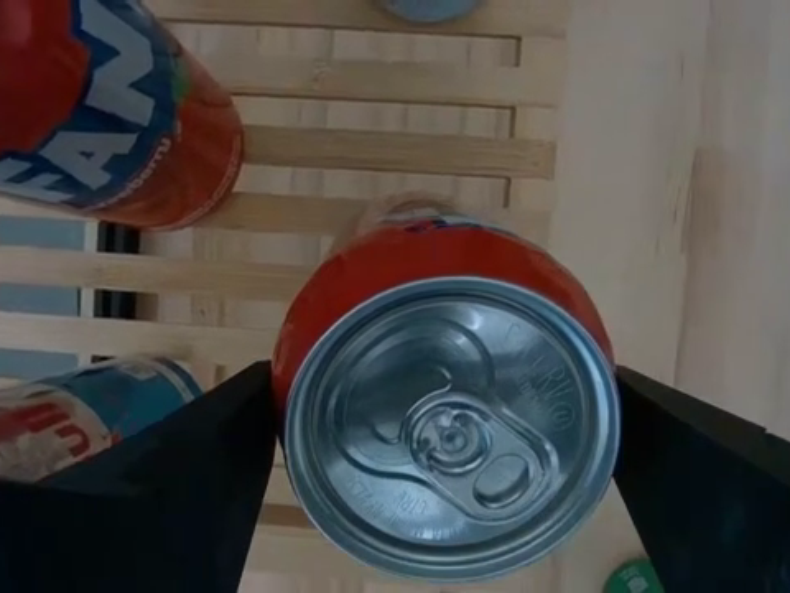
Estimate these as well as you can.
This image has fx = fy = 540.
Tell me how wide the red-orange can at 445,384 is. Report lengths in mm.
63 millimeters
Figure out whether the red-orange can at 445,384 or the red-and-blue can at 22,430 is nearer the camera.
the red-orange can
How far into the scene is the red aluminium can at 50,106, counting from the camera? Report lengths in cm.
11 centimeters
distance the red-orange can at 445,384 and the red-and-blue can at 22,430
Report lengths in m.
0.10 meters
